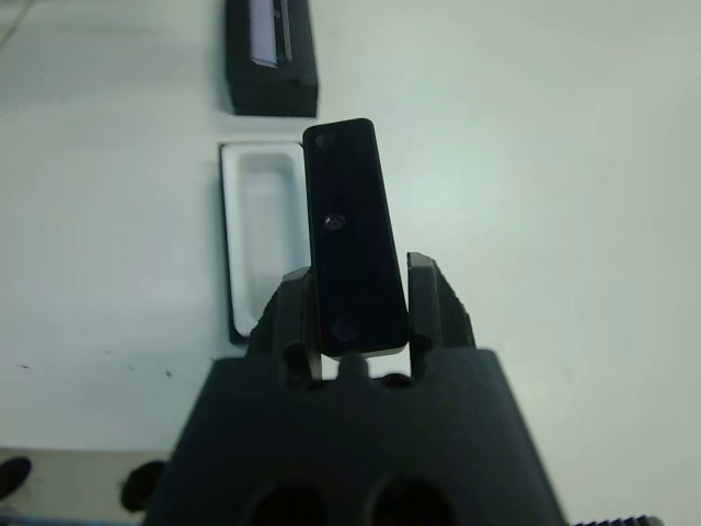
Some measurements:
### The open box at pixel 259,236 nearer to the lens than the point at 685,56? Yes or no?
yes

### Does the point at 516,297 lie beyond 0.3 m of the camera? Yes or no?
no

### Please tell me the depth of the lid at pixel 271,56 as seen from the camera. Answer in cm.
approx. 18.9 cm

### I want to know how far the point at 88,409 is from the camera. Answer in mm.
approx. 151 mm

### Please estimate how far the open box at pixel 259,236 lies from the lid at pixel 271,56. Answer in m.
approx. 0.107 m

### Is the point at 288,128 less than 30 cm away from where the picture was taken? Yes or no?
yes

